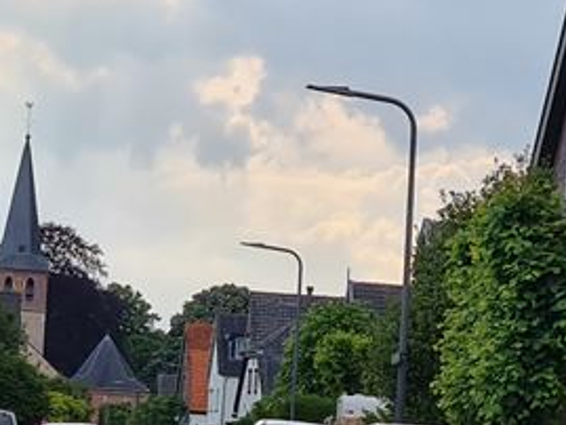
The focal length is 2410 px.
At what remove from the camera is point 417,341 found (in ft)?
165

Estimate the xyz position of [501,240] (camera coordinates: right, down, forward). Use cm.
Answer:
(308, 40, 3410)

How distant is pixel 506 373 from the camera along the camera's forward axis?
33.7 metres

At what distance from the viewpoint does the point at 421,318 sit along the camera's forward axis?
5028 cm

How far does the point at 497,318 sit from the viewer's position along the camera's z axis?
33.9 meters

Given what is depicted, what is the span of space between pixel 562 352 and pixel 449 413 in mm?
2397

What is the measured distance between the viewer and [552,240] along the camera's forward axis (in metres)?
34.2

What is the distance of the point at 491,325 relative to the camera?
33.9 metres

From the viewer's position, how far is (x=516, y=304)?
3377 cm

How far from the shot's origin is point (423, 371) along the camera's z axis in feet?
171

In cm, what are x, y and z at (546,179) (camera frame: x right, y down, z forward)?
(381, -47, 3517)

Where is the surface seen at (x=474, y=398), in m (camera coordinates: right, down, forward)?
(2.72, 2.65, 34.32)

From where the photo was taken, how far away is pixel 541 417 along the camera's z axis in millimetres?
34327
